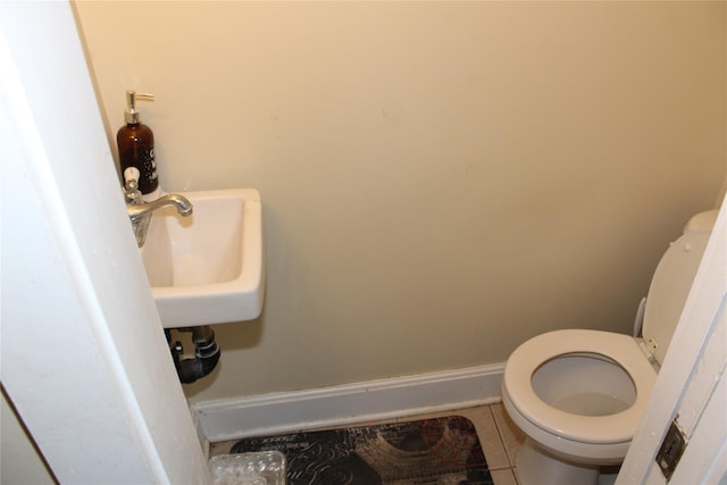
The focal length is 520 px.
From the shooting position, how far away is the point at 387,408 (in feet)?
5.95

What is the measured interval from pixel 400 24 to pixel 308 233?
57 centimetres

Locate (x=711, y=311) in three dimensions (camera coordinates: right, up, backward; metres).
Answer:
(0.34, -0.07, -0.50)

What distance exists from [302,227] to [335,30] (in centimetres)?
51

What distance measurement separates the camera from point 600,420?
1.28 m

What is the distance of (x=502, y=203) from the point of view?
145 cm

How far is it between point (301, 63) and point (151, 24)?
32 cm

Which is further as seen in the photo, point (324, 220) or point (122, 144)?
point (324, 220)

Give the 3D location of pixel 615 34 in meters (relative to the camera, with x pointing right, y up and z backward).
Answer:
(0.60, 0.50, -1.24)

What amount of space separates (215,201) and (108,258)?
2.50 feet

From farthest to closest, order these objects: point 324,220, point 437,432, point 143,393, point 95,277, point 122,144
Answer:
point 437,432 > point 324,220 > point 122,144 > point 143,393 > point 95,277

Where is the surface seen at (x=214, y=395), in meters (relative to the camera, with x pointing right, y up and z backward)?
(-0.49, -0.50, -1.68)

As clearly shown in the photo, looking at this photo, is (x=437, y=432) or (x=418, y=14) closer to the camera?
(x=418, y=14)

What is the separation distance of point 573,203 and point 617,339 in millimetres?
418

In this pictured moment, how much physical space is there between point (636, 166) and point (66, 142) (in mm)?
1439

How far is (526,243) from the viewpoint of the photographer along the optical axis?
5.05ft

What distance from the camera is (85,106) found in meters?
0.46

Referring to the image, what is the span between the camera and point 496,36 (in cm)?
120

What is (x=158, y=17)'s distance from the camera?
41.7 inches

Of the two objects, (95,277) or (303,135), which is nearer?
(95,277)

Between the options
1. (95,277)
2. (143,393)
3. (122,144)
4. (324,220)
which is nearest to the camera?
(95,277)

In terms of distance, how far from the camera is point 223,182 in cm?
129

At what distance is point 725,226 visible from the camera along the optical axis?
1.60 ft
